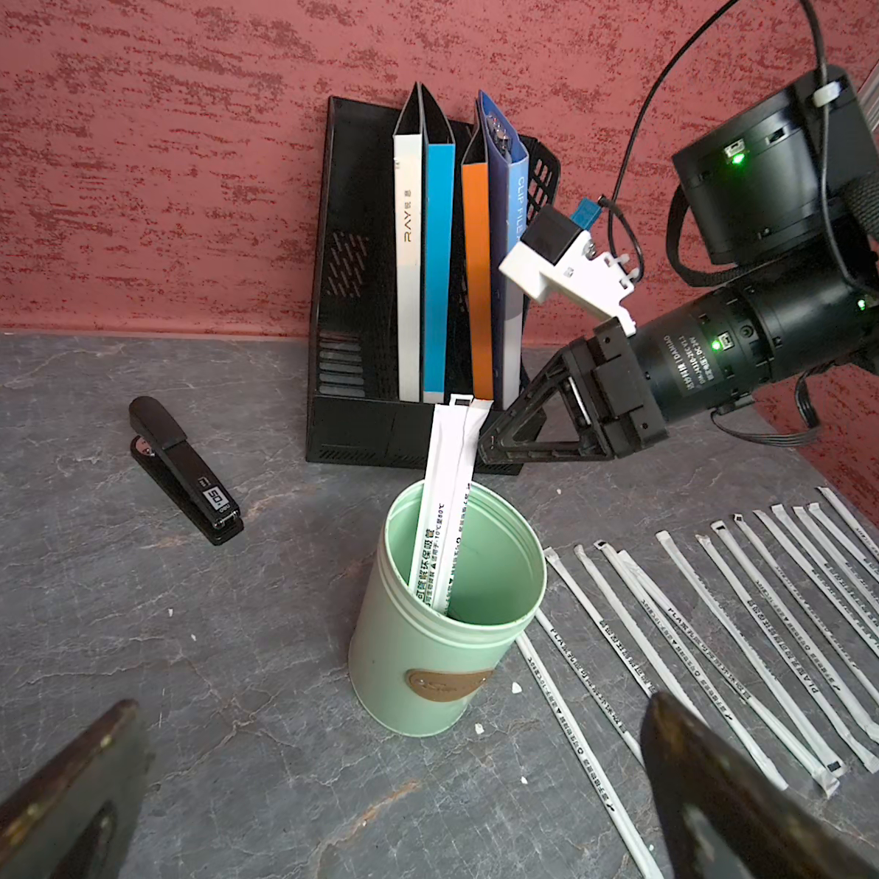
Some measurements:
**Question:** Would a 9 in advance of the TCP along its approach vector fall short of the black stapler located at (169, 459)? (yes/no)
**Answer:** yes

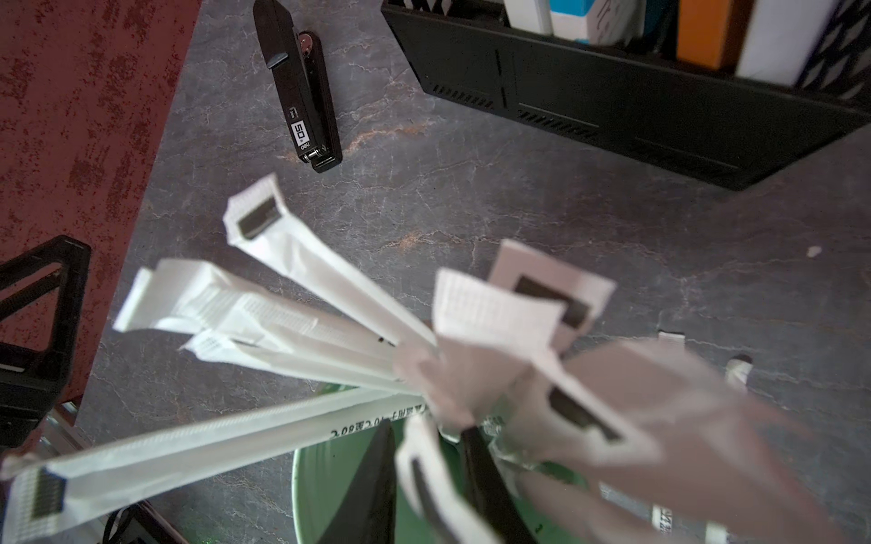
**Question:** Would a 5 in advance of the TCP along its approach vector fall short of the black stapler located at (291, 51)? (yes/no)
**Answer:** yes

